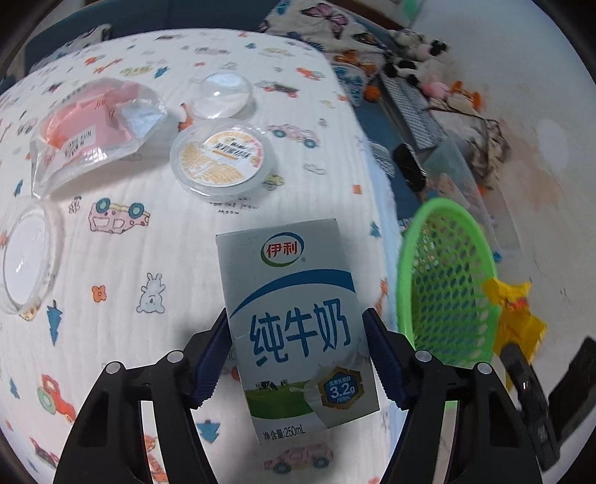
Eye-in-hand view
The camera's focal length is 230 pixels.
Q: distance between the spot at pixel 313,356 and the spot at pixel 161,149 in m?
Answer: 0.187
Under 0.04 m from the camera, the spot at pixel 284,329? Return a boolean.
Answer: false
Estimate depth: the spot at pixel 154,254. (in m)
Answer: 0.129
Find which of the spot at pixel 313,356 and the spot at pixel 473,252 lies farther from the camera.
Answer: spot at pixel 473,252
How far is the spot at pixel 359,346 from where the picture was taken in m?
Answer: 0.101
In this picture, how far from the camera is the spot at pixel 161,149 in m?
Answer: 0.151
